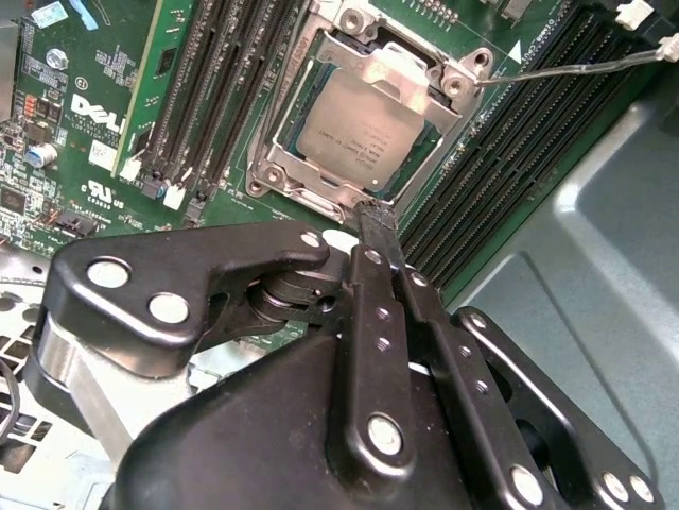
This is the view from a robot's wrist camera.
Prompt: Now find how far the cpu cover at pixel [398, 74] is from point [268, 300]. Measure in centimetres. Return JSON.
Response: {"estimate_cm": 9.5}

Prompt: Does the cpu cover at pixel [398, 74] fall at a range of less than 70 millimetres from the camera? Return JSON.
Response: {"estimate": false}

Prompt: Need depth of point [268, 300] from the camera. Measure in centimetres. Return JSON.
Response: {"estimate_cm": 10.8}

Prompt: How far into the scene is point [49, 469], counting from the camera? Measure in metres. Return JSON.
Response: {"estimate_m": 0.207}

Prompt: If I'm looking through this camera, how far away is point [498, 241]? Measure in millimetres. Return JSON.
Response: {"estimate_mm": 206}

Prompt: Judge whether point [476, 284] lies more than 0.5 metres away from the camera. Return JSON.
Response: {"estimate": false}

